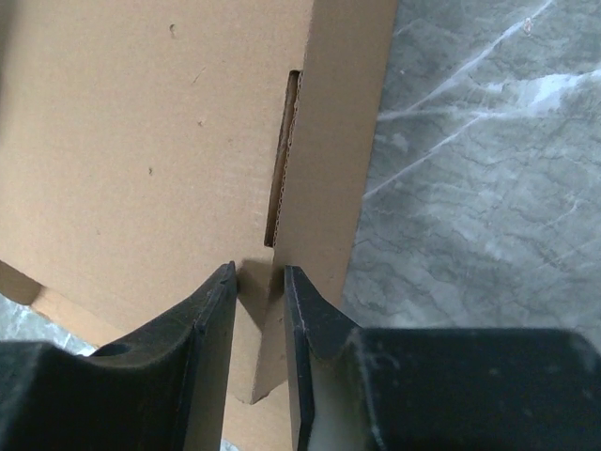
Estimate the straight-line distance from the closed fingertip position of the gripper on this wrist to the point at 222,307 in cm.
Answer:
4.1

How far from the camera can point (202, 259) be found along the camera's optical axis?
157 mm

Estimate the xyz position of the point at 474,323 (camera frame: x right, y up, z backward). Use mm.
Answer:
(69, -39, -167)

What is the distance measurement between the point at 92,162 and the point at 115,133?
0.075 ft

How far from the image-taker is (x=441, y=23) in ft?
0.558

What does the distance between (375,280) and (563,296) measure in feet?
0.233

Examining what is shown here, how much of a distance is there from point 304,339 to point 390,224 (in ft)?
0.370

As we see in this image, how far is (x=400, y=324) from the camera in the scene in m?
0.183

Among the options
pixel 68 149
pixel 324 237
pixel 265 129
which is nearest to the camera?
pixel 265 129

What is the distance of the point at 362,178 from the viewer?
0.185 m

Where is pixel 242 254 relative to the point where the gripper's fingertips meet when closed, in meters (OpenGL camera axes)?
(-0.006, 0.008, 0.003)

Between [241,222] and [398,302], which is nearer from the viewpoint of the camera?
[241,222]

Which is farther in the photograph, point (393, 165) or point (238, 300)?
point (393, 165)

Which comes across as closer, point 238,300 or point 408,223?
point 238,300

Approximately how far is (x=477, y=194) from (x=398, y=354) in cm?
14.8

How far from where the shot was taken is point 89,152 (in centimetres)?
19.7

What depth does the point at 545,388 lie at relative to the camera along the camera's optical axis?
0.032 meters

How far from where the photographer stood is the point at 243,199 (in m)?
0.144

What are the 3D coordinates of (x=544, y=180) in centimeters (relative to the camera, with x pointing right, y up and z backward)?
(8.9, 1.6, -15.4)

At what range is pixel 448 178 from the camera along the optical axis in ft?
0.560

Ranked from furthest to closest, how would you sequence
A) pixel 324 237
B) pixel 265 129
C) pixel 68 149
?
pixel 68 149 → pixel 324 237 → pixel 265 129

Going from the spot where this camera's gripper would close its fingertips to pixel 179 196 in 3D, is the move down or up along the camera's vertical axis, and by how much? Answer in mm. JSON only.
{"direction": "up", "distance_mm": 30}

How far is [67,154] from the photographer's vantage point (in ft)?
0.683

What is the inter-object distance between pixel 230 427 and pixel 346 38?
20.5cm

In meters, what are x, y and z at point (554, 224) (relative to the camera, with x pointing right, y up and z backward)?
(0.092, 0.001, -0.153)

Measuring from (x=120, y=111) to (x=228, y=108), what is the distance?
0.068 meters

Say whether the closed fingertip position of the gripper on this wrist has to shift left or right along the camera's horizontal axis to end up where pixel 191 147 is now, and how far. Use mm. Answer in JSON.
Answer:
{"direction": "left", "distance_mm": 29}
